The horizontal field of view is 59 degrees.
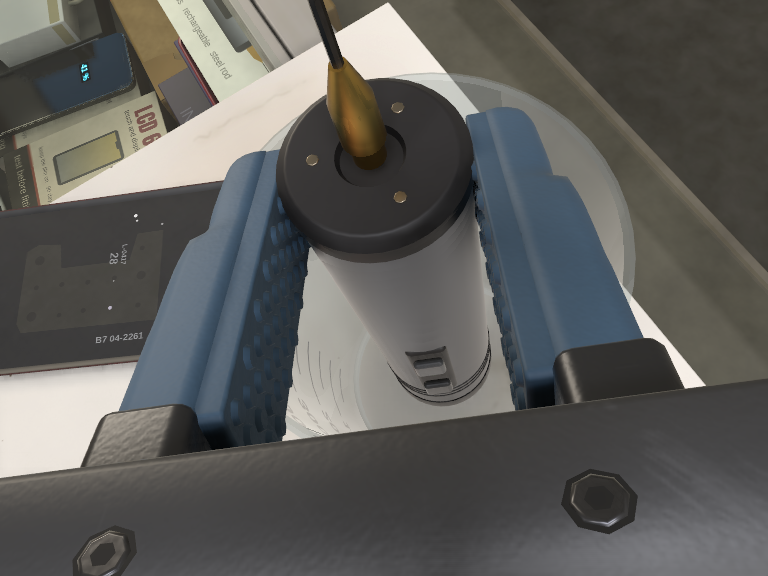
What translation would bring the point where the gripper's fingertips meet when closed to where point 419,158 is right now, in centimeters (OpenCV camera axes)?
(0.5, 0.0, -1.9)

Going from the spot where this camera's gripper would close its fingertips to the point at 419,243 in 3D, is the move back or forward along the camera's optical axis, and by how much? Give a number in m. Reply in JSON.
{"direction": "back", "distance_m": 0.020}

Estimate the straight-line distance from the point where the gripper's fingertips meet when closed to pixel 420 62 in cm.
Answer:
18.6

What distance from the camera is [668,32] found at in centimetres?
121.7

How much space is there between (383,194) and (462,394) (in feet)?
0.372

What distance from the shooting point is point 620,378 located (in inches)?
2.38

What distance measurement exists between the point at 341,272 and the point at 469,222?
2.3 cm

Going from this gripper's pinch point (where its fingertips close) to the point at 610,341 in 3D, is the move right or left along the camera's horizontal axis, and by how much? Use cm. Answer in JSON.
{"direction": "right", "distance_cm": 2.2}

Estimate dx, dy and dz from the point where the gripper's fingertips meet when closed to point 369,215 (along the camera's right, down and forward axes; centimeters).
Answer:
(-0.2, 0.9, -2.1)

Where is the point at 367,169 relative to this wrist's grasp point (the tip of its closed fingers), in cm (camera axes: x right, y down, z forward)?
(-0.2, 0.2, -1.8)

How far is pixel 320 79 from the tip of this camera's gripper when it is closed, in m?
0.190

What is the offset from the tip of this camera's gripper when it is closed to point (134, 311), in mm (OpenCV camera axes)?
(-98, 29, 147)

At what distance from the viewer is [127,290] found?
27.1cm

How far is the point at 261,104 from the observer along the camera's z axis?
294 millimetres

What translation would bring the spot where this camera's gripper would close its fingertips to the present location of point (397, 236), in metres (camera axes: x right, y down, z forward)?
(0.002, 0.012, -0.022)

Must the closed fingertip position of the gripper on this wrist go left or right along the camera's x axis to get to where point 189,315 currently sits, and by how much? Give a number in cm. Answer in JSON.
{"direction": "left", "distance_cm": 2.4}

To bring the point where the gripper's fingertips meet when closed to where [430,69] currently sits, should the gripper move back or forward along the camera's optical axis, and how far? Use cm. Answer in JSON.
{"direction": "forward", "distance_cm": 16.6}

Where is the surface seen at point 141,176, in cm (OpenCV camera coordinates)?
(-10.4, -4.8, 29.1)

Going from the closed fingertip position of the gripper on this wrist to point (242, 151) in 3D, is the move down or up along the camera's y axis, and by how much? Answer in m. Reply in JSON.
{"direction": "up", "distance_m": 0.038}

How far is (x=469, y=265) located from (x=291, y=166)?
0.039 metres
